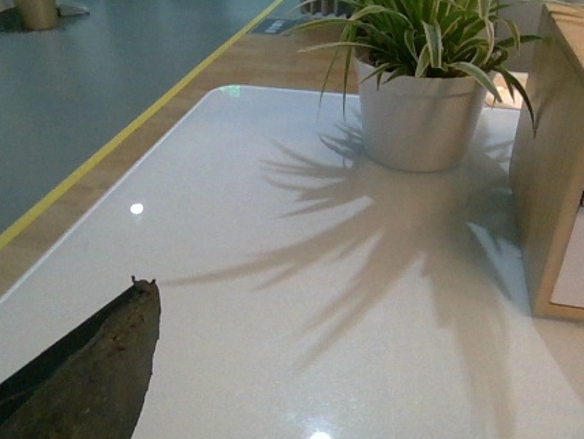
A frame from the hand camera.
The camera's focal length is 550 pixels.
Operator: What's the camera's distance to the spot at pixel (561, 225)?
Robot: 407 mm
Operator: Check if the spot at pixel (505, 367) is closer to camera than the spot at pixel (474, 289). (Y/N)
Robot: Y
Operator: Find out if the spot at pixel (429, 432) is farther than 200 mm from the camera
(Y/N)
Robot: Y
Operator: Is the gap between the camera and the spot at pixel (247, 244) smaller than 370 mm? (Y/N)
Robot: N
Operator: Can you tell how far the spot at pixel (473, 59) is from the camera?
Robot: 574 mm
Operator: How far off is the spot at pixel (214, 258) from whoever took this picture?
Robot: 555 mm
